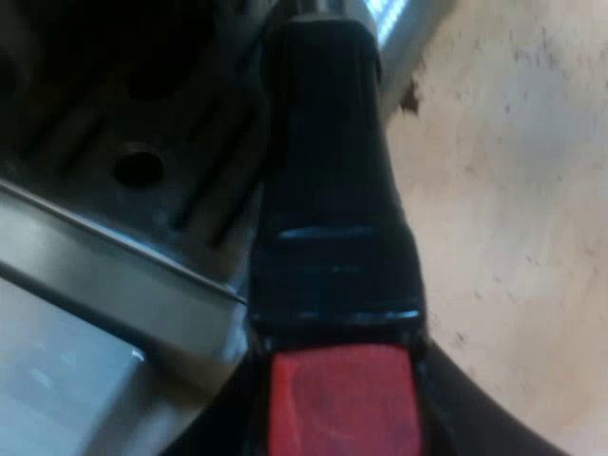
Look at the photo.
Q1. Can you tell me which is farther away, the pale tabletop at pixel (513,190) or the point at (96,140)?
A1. The pale tabletop at pixel (513,190), I'd say.

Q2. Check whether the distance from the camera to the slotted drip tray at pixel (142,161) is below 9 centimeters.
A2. no

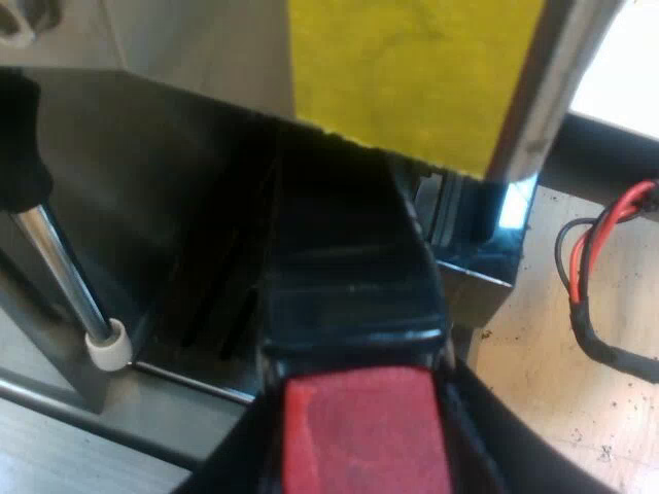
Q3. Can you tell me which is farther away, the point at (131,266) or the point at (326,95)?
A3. The point at (131,266), I'd say.

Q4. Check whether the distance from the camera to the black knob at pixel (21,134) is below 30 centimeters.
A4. yes

